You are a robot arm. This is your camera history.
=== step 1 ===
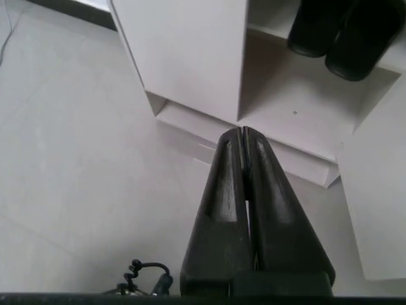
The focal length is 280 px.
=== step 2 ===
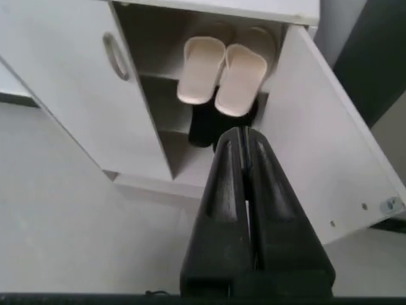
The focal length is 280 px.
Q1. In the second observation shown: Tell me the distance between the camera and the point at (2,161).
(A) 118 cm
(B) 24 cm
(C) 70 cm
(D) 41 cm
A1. A

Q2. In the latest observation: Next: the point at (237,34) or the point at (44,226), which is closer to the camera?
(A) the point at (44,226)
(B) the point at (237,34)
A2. B

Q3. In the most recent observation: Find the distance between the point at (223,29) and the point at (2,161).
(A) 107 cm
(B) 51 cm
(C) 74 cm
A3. A

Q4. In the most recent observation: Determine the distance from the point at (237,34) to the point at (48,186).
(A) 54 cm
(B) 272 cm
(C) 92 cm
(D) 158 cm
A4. C

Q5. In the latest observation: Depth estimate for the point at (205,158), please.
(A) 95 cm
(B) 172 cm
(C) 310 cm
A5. A

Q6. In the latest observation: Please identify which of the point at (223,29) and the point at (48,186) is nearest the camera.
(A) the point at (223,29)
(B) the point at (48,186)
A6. A

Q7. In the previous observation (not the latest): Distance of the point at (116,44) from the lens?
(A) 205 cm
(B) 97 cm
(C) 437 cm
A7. B

